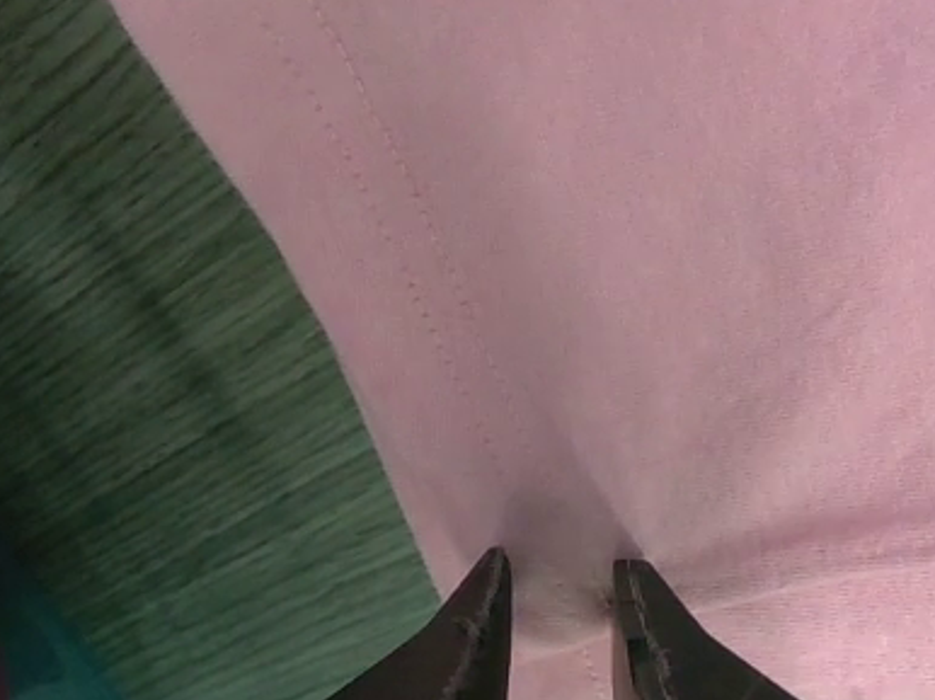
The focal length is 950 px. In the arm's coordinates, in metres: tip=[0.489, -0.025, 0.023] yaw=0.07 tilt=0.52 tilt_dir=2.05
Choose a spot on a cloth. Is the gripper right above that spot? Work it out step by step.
Cloth: at (858, 248)
Spot straight below the gripper: (577, 551)
Offset right in the image ≈ 0.039 m
Offset up in the image ≈ 0.051 m
Image right, in the arm's axes = (cos(yaw), sin(yaw)) = (cos(0.07), sin(0.07)) = (0.998, 0.070)
Image up, in the arm's axes = (-sin(yaw), cos(yaw)) = (-0.070, 0.998)
Move = offset right × image right + offset up × image up = 0.039 × (0.998, 0.070) + 0.051 × (-0.070, 0.998) = (0.035, 0.054) m
New position = tip + move = (0.489, -0.025) + (0.035, 0.054) = (0.524, 0.029) m
Distance to move = √(0.035² + 0.054²) = 0.064 m
Lined up (within 0.02 m)? 0.064 ≥ 0.02, so no
